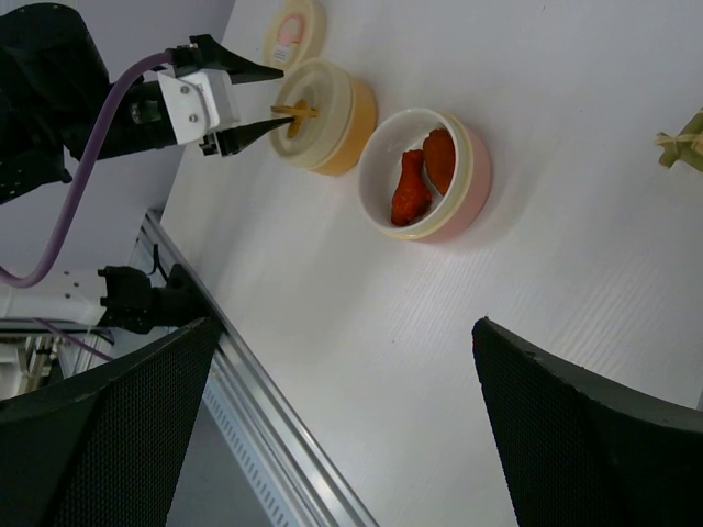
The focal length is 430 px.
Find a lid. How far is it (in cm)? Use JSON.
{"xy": [319, 82], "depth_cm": 45.3}
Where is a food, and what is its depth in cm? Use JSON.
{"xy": [411, 202], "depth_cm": 38.1}
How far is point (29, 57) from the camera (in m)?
0.292
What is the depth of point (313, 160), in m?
0.461
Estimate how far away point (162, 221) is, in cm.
84.8
